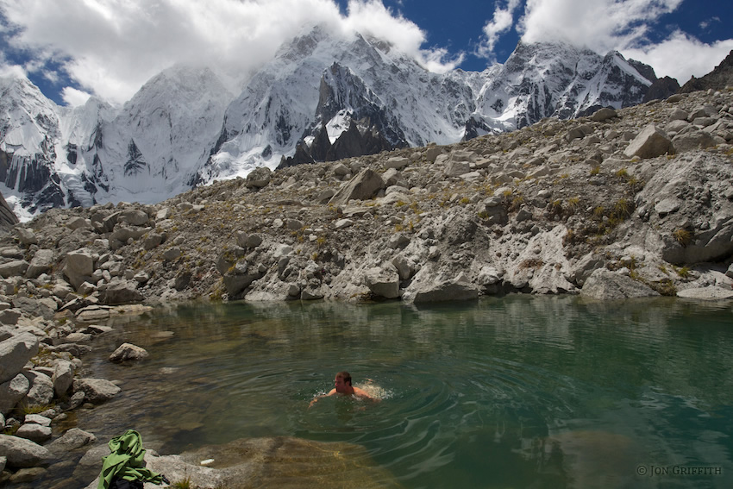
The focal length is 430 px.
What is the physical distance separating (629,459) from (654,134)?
2266cm

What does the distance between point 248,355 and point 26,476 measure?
6.40 m

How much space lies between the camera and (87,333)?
1648cm

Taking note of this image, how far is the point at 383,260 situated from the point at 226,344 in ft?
37.0

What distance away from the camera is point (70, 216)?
3966 cm

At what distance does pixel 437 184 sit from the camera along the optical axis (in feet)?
100

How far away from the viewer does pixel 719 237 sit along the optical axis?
1597 cm

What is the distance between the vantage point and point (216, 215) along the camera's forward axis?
34.8 metres

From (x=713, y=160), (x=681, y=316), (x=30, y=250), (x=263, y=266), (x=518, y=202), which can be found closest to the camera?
(x=681, y=316)

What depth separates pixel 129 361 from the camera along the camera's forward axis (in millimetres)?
11867

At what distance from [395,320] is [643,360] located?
8284 millimetres

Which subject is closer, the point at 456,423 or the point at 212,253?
the point at 456,423

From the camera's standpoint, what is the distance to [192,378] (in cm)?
997

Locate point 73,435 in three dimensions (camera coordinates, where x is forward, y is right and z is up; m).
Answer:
(6.59, -4.51, -2.95)

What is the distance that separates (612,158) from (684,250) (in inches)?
316

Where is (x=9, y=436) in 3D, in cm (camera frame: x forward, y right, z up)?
(600, -500, -270)

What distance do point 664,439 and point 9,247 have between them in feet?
139

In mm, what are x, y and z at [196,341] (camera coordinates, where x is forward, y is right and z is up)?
(14445, -5745, -3258)

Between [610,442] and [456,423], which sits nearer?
[610,442]

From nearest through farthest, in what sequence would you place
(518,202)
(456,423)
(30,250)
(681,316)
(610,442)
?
1. (610,442)
2. (456,423)
3. (681,316)
4. (518,202)
5. (30,250)

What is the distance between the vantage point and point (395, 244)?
2344cm

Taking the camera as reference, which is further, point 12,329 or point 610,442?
point 12,329

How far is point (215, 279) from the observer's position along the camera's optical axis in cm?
2869
